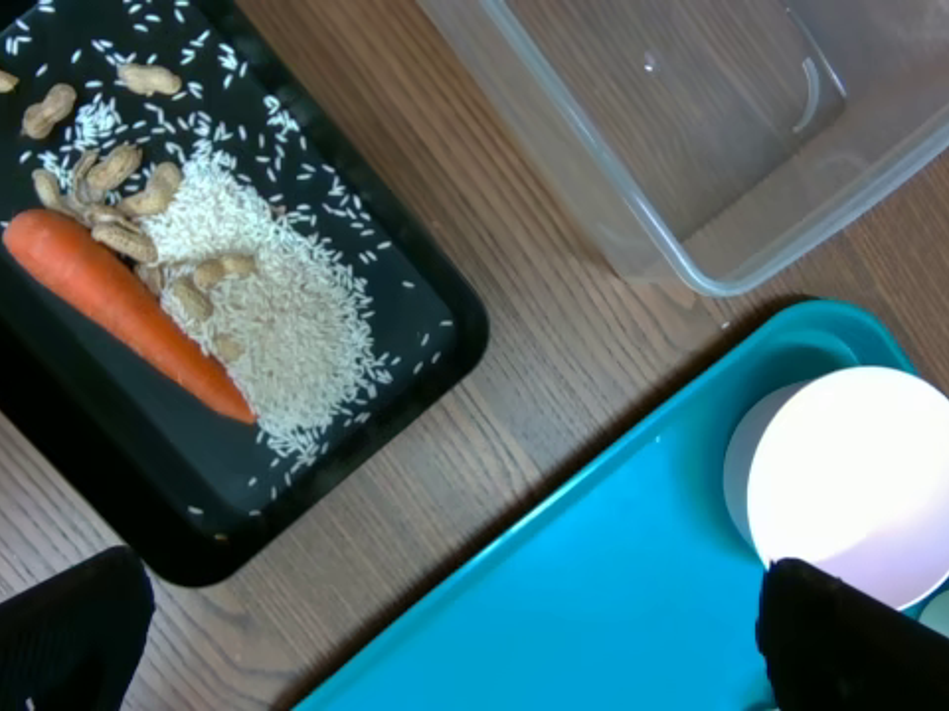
Q1. In a swap of the carrot and the cup, is the cup's trip across the image toward the right or left?
A1. Left

Q2. If a scanner read the photo column by column starting from the left, which would it reach first: the carrot or the cup?
A2. The carrot

Q3. If the gripper ignored the item closer to the image's top edge, which of the carrot or the cup would it pick?
A3. The cup

Q4. If you spun the picture half a turn, which of the cup or the carrot would sit higher in the frame?
A4. The cup

